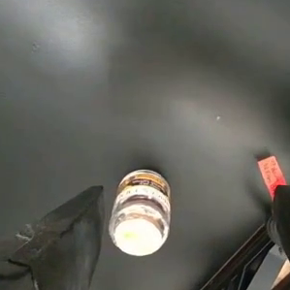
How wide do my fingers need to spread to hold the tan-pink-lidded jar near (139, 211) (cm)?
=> 3.8 centimeters
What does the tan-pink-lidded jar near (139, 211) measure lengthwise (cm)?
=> 6.3 centimeters
